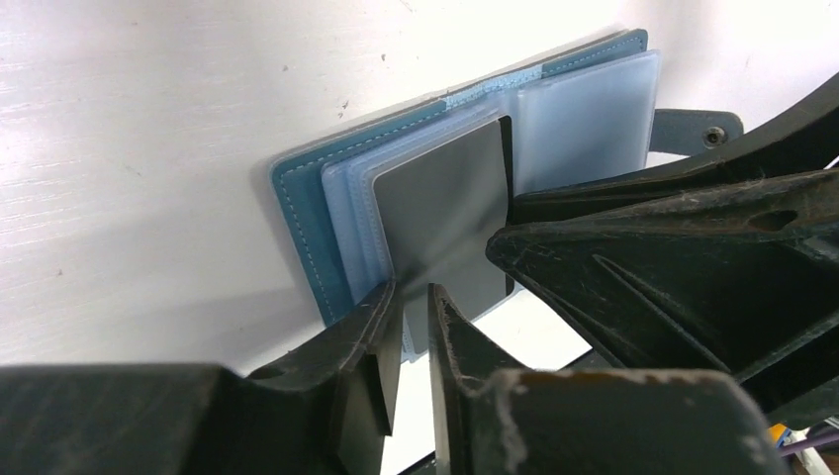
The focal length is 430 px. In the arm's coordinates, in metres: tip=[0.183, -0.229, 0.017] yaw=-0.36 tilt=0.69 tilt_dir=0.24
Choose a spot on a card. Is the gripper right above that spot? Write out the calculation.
Card: at (445, 218)
Going straight down, the gripper lands at: (406, 285)
Error right in the picture ≈ 0.017 m
Error up in the picture ≈ 0.021 m
Picture right, in the arm's axes = (cos(yaw), sin(yaw)) = (cos(-0.36), sin(-0.36)) = (0.936, -0.352)
Picture up, in the arm's axes = (-sin(yaw), cos(yaw)) = (0.352, 0.936)
Move = error right × picture right + error up × picture up = 0.017 × (0.936, -0.352) + 0.021 × (0.352, 0.936) = (0.023, 0.014) m
Goal = tip + move = (0.183, -0.229) + (0.023, 0.014) = (0.206, -0.215) m
Length of the move = √(0.023² + 0.014²) = 0.027 m
Lined up (within 0.02 m)? 0.027 ≥ 0.02, so no
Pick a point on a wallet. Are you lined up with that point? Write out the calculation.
Wallet: at (302, 228)
Going straight down, the gripper lands at: (406, 285)
Error right in the picture ≈ -0.032 m
Error up in the picture ≈ 0.030 m
Picture right, in the arm's axes = (cos(yaw), sin(yaw)) = (cos(-0.36), sin(-0.36)) = (0.936, -0.352)
Picture up, in the arm's axes = (-sin(yaw), cos(yaw)) = (0.352, 0.936)
Move = error right × picture right + error up × picture up = -0.032 × (0.936, -0.352) + 0.030 × (0.352, 0.936) = (-0.019, 0.039) m
Goal = tip + move = (0.183, -0.229) + (-0.019, 0.039) = (0.164, -0.190) m
Length of the move = √((-0.019)² + 0.039²) = 0.043 m
Lined up (within 0.02 m)? 0.043 ≥ 0.02, so no
